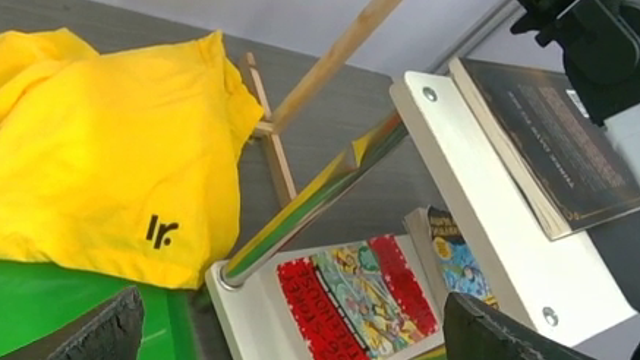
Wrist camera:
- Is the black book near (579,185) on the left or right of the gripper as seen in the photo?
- right
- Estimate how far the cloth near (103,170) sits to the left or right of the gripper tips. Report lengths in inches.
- 7.2 inches left
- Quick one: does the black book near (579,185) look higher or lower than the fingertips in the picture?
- higher
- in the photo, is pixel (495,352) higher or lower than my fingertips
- lower
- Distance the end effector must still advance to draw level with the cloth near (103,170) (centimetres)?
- 29.3 centimetres
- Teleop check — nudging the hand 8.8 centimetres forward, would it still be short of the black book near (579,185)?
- yes
